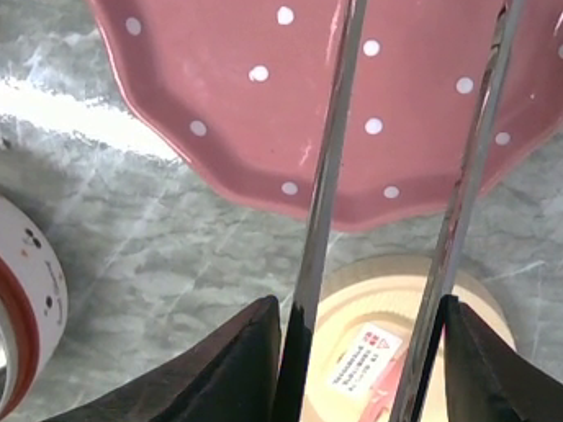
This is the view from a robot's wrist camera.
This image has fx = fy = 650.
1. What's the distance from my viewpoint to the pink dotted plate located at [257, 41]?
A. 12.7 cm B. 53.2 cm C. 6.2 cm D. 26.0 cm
D.
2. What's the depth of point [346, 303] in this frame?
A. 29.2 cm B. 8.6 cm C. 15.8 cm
A.
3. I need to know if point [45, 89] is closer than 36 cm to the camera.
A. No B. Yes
B.
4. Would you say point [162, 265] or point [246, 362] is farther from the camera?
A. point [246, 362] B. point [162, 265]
B.
